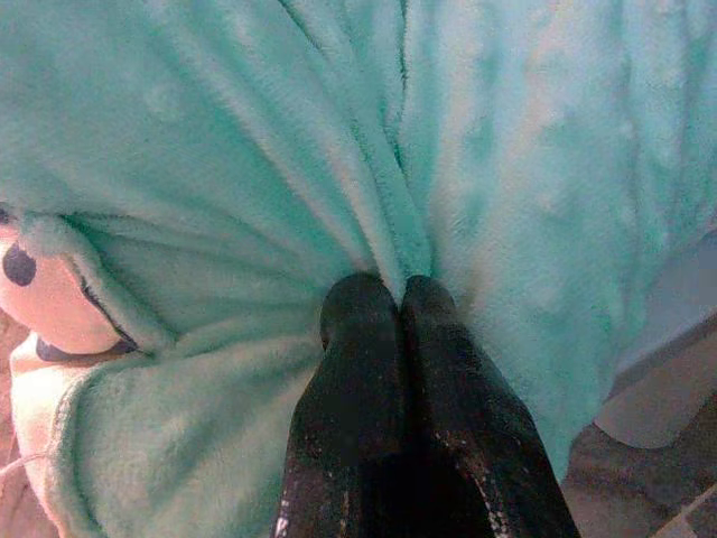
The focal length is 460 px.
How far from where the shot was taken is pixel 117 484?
82 mm

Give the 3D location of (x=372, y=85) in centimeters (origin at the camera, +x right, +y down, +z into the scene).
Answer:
(0.2, -4.1, 10.2)

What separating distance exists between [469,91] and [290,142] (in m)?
0.046

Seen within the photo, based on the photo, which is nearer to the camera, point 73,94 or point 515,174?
point 73,94

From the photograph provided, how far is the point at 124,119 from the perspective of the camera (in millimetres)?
72

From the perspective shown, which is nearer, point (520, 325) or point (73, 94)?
point (73, 94)

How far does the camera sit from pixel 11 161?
0.069 m

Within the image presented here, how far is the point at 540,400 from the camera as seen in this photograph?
0.320 feet

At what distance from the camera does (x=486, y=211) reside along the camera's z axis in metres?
0.099

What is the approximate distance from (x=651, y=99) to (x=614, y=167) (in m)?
0.025

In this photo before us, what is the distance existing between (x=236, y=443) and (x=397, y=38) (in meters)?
0.095

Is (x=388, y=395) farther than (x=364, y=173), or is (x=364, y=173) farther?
(x=364, y=173)

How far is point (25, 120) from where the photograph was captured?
6.8 cm

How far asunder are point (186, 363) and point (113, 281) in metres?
0.022

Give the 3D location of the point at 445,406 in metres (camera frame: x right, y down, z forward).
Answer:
(0.011, 0.019, 0.061)

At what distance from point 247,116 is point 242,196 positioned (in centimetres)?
1.5

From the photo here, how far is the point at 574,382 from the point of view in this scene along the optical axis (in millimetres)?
103

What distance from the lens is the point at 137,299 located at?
93mm

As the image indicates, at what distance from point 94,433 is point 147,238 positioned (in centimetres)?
3.8

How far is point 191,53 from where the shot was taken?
75 millimetres

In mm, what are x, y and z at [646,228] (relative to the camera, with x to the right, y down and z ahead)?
(73, -10, 117)
